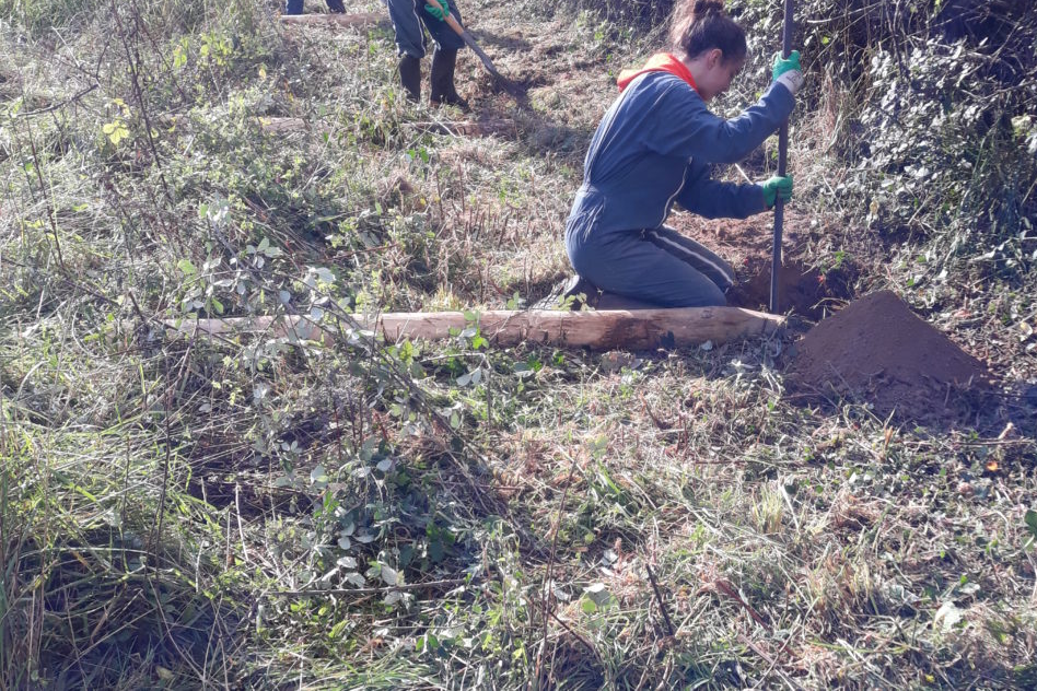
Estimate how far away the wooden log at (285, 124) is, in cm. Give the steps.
Edge pixels: (260, 124), (306, 125)
True span ≈ 29.9 cm
Apparent span = √((306 − 260)² + (125 − 124)²) = 46 px
Focal length ≈ 820 px
Depth = focal length × true span / apparent span = 820 × 29.9 / 46 = 533.0 cm
